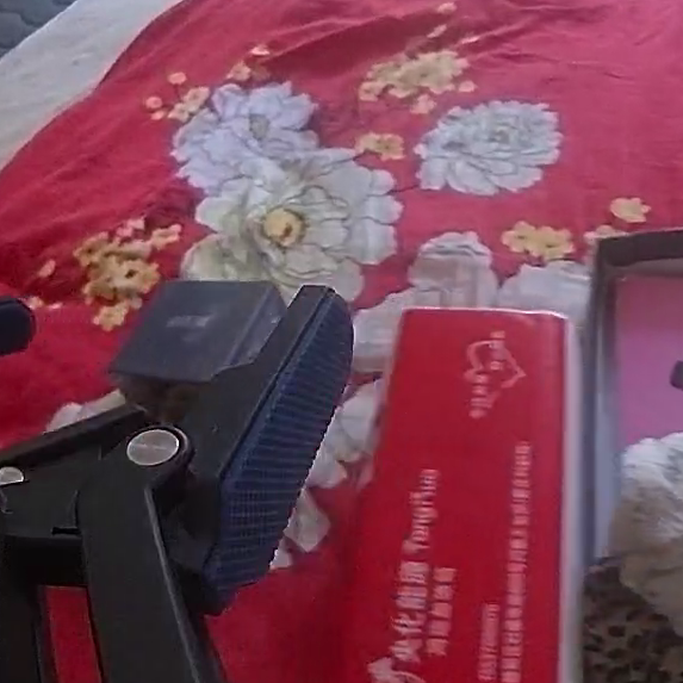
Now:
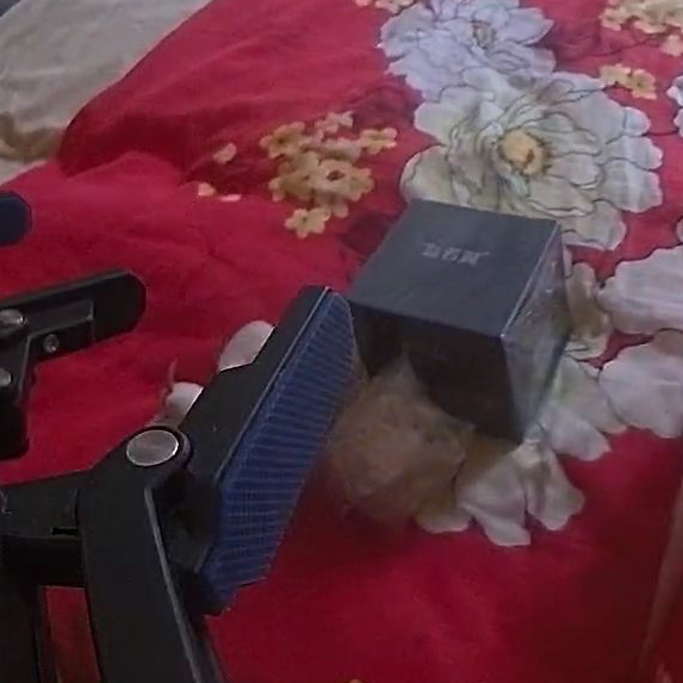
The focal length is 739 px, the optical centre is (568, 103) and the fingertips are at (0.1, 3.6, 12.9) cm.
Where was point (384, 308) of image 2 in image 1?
[137, 372]
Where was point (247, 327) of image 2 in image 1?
[62, 410]
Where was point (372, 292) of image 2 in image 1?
[129, 361]
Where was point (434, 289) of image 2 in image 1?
[170, 352]
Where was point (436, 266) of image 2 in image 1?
[174, 333]
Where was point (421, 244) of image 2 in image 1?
[168, 318]
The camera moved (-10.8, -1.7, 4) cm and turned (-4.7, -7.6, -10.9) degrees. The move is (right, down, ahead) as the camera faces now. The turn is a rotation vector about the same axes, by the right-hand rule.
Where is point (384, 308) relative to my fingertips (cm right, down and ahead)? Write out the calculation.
In image 1: (137, 372)
Lens distortion: too large to triangulate
Estimated depth ≈ 28.3 cm
Right of the camera ≈ -7.4 cm
Down from the camera ≈ 8.2 cm
From the fingertips = (right, down, depth) − fingertips = (-7.4, 8.2, 28.3) − (0.1, 3.6, 12.9) = (-7.5, 4.6, 15.4) cm
Is that point where the fingertips would close? no
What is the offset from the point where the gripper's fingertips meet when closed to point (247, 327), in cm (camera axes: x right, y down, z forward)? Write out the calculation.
In image 1: (62, 410)
Lens distortion: too large to triangulate
Estimated depth ≈ 32.2 cm
Right of the camera ≈ -15.6 cm
Down from the camera ≈ 10.8 cm
From the fingertips = (right, down, depth) − fingertips = (-15.6, 10.8, 32.2) − (0.1, 3.6, 12.9) = (-15.7, 7.2, 19.3) cm
Is that point where the fingertips would close? no
